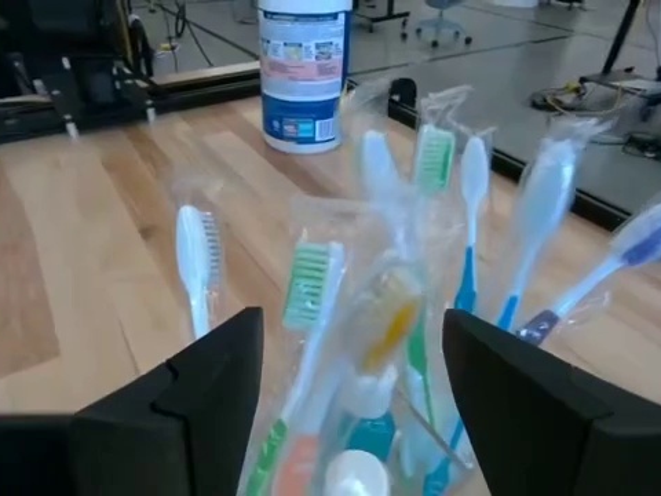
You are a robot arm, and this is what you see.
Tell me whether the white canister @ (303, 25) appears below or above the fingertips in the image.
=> Above.
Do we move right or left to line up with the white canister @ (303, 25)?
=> Left.
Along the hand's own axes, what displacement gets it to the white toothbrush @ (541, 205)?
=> Right 6.5 centimetres, up 1.8 centimetres, forward 4.6 centimetres.
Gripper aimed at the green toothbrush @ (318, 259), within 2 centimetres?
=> Yes.
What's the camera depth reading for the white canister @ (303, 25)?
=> 47.3 centimetres.
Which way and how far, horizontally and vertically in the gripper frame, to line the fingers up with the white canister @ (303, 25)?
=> Left 1.9 centimetres, up 11.2 centimetres.
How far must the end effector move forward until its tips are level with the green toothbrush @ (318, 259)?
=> 4.0 centimetres.
